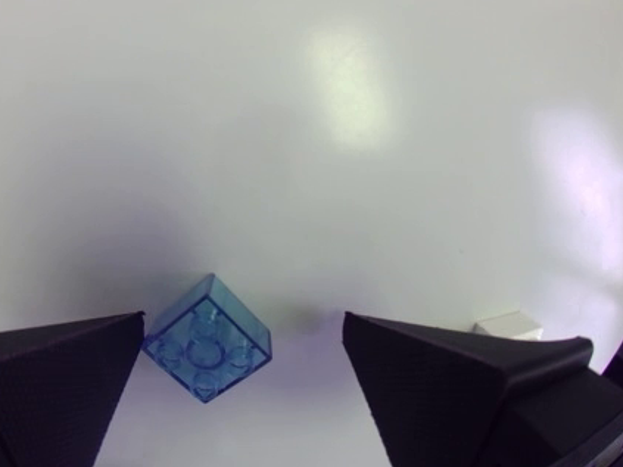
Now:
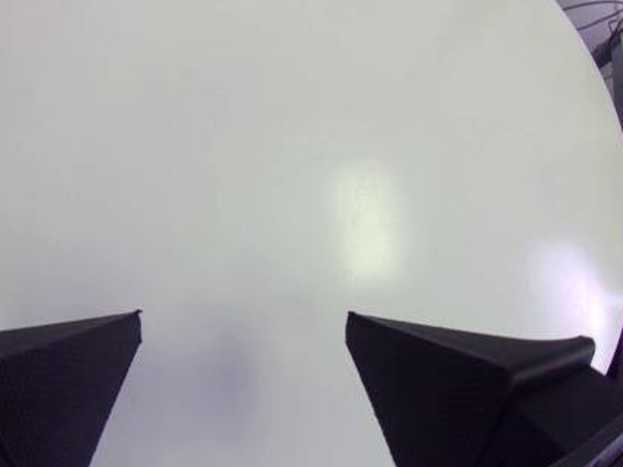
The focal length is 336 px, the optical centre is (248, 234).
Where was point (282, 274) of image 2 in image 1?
[118, 105]
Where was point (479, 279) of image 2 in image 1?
[503, 90]
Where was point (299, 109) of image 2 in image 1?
out of view
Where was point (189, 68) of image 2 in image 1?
out of view
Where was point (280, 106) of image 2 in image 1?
out of view
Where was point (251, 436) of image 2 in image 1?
[142, 387]
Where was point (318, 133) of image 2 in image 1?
out of view
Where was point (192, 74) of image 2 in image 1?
out of view
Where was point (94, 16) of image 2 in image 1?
out of view
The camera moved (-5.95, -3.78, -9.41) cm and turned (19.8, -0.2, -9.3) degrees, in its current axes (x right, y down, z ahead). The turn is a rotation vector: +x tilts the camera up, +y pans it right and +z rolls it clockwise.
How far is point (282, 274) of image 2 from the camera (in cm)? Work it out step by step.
Match in image 1: (118, 105)
Lens distortion: too large to triangulate
Depth ≈ 20.6 cm
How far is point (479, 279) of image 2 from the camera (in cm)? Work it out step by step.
Match in image 1: (503, 90)
Lens distortion: too large to triangulate
Depth ≈ 20.3 cm
